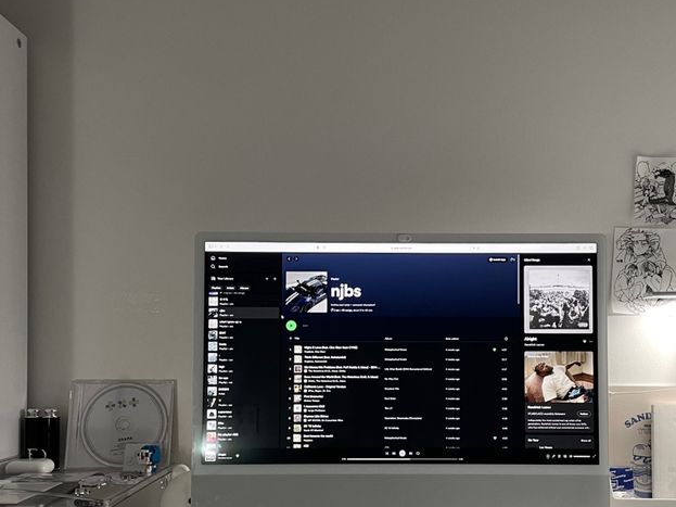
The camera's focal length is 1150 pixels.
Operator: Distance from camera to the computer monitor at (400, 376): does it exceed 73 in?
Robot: nope
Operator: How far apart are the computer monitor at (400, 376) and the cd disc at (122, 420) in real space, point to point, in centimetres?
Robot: They're about 41.7 cm apart.
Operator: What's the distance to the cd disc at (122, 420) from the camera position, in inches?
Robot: Depth: 61.7 in.
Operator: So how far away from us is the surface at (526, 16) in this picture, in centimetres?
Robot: Its depth is about 158.3 cm.
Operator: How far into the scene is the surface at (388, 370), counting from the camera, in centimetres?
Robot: I'd say 140.9 cm.
